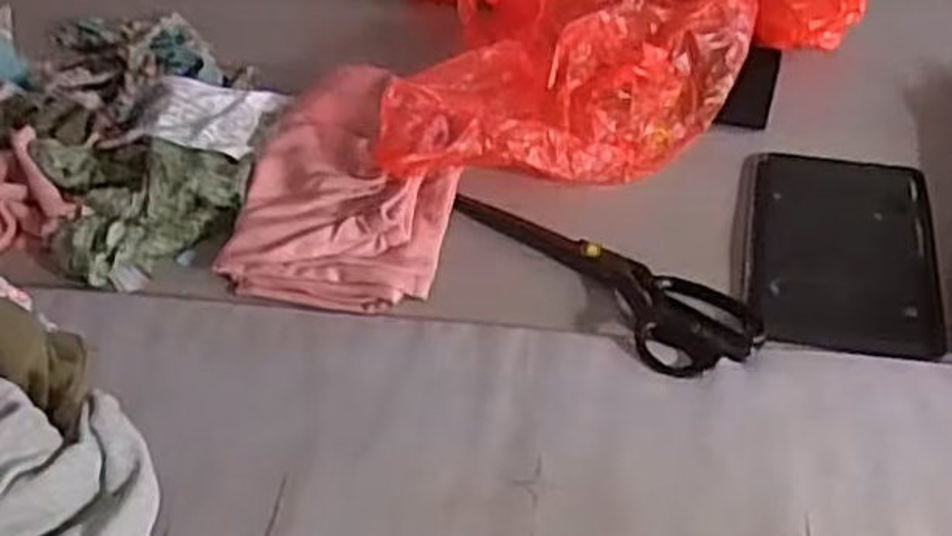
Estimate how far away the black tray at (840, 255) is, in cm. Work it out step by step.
Edge pixels: (732, 255), (936, 255)
True size parallel to the image plane ~ 16.7 cm
Apparent size = 936 - 732 = 204 px
Focal length ~ 970 px
Depth = focal length * true size / apparent size = 970 * 16.7 / 204 = 79.4 cm
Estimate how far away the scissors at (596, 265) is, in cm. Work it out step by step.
Edge pixels: (453, 207), (763, 325)
True size parallel to the image plane ~ 26.5 cm
Apparent size = sqrt((763 - 453)**2 + (325 - 207)**2) = 332 px
Depth = focal length * true size / apparent size = 970 * 26.5 / 332 = 77.4 cm
